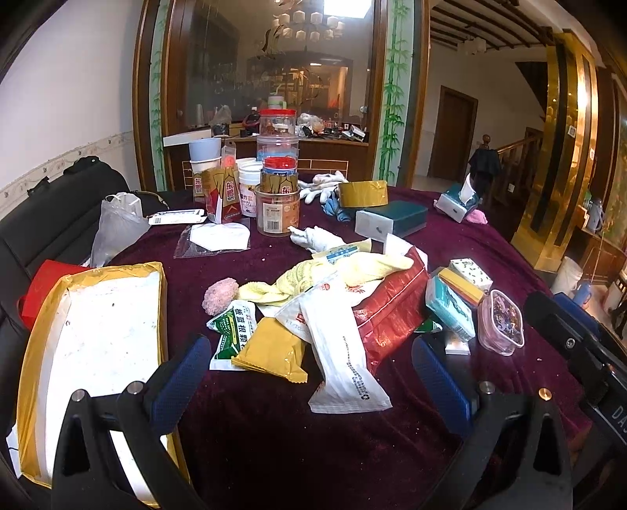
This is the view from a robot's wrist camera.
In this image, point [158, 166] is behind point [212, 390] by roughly 112 cm.
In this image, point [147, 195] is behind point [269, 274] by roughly 74 cm.
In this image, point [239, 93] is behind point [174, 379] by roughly 106 cm.
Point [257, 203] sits 41 cm from the camera.
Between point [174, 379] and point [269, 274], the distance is 27 cm.
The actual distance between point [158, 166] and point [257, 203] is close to 143 cm.
